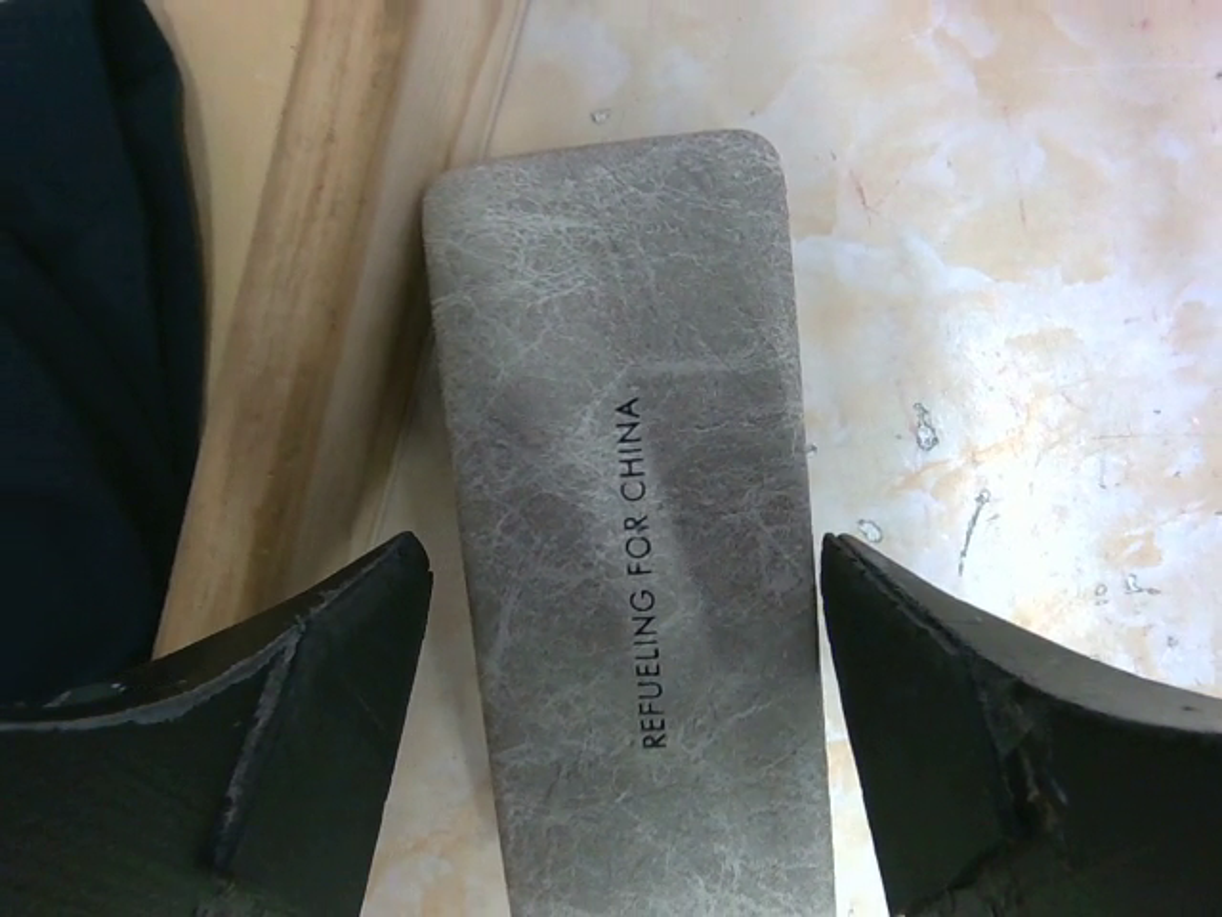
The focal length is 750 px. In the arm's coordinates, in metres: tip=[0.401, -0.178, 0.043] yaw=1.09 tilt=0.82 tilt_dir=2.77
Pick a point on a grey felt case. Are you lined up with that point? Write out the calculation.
Grey felt case: at (613, 281)
Spot straight below the gripper: (625, 555)
Gap right in the picture ~ 0.000 m
Gap up in the picture ~ 0.051 m
Picture right, in the arm's axes = (cos(yaw), sin(yaw)) = (cos(1.09), sin(1.09)) = (0.462, 0.887)
Picture up, in the arm's axes = (-sin(yaw), cos(yaw)) = (-0.887, 0.462)
Move = gap right * picture right + gap up * picture up = 0.000 * (0.462, 0.887) + 0.051 * (-0.887, 0.462) = (-0.045, 0.024) m
Target = tip + move = (0.401, -0.178) + (-0.045, 0.024) = (0.356, -0.154) m
Length of the move = sqrt((-0.045)**2 + 0.024**2) = 0.051 m
Lined up (within 0.02 m)? 0.051 >= 0.02, so no
